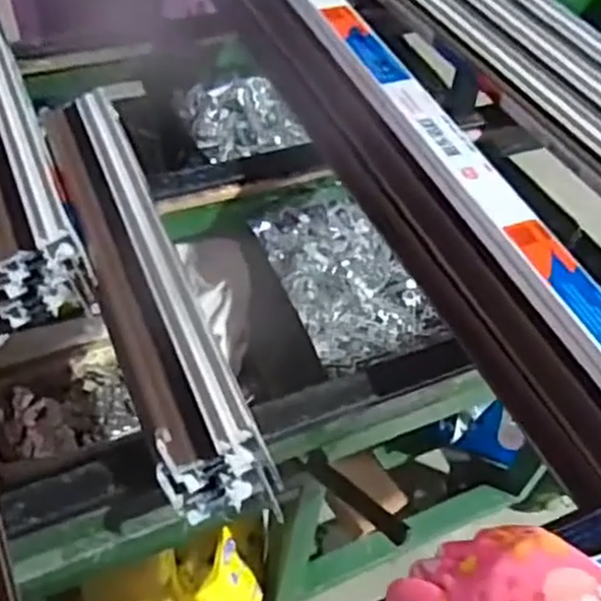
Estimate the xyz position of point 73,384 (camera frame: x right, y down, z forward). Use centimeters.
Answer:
(-25.7, 9.5, 84.5)

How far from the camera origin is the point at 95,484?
627 millimetres

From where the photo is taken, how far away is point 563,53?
1178mm

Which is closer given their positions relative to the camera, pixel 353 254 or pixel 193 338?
pixel 193 338

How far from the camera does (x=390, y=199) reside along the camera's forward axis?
2.715ft

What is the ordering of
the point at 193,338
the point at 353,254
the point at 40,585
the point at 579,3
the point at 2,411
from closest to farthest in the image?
the point at 193,338 → the point at 40,585 → the point at 2,411 → the point at 353,254 → the point at 579,3

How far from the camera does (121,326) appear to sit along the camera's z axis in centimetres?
66.3

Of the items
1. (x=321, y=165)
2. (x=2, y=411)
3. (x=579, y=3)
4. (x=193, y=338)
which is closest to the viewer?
(x=193, y=338)

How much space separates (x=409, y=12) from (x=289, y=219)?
0.369 m

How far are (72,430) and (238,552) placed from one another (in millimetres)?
369

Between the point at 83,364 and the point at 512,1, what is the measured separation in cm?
90.2

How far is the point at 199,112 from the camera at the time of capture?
3.899 feet

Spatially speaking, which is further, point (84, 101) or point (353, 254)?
point (353, 254)

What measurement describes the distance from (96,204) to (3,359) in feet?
0.642

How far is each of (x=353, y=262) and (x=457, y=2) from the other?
487 millimetres

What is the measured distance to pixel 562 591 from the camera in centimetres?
33.4

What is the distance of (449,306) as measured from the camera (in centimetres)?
76.0

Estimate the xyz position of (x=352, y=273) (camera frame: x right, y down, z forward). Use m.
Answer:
(0.071, -0.036, 1.014)

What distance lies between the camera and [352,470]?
1345 millimetres

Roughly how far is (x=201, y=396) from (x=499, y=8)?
930mm

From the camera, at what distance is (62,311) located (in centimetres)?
73.8

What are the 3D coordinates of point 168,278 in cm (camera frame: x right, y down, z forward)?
(-12.3, -2.0, 69.7)
